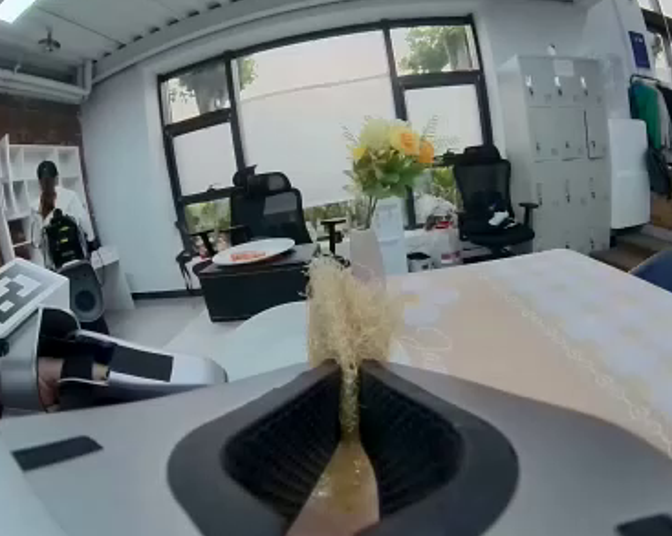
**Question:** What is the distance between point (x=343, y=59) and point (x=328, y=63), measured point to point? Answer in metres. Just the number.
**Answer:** 0.15

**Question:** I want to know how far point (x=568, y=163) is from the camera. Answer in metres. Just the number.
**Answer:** 1.71

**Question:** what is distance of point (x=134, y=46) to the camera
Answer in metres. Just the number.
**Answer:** 2.01

